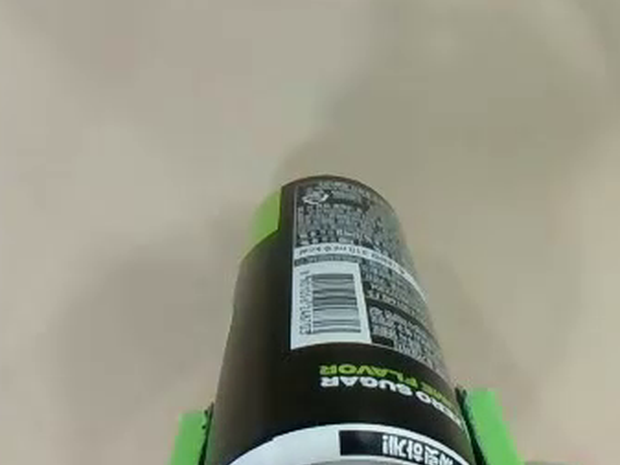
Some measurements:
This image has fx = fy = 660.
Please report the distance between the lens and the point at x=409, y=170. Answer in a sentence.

Seen from the camera, the point at x=409, y=170 lies at a depth of 28.0 centimeters.

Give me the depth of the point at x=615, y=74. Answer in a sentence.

The point at x=615, y=74 sits 26.5 centimeters from the camera.

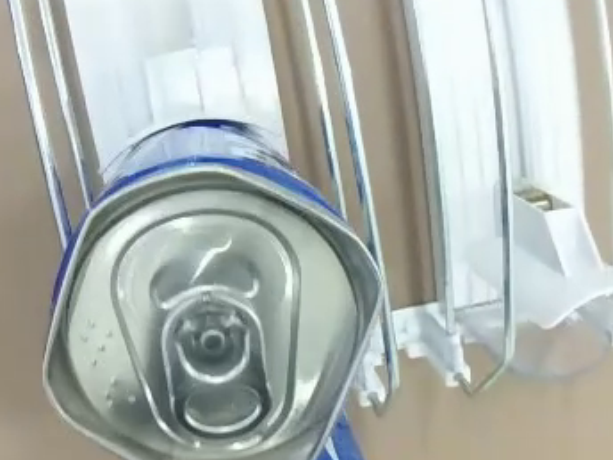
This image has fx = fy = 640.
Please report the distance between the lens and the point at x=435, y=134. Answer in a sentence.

Seen from the camera, the point at x=435, y=134 lies at a depth of 23.0 centimeters.

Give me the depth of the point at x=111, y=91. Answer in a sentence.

The point at x=111, y=91 sits 21.0 centimeters from the camera.

